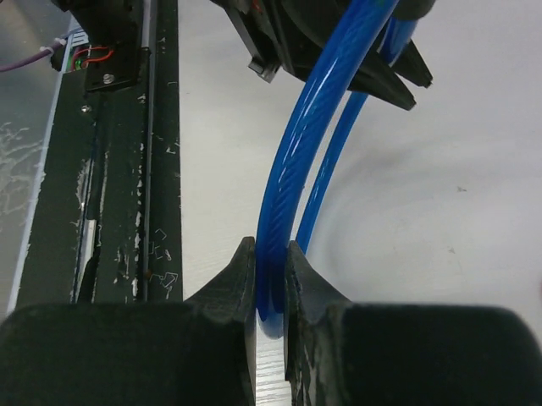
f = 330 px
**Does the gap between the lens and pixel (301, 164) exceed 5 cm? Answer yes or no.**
Yes

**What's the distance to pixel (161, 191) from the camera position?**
Roughly 36.8 cm

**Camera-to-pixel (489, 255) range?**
Roughly 27.3 cm

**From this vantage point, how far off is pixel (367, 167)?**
Roughly 32.6 cm

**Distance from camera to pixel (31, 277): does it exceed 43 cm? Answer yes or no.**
No

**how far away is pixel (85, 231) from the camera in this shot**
Roughly 33.9 cm

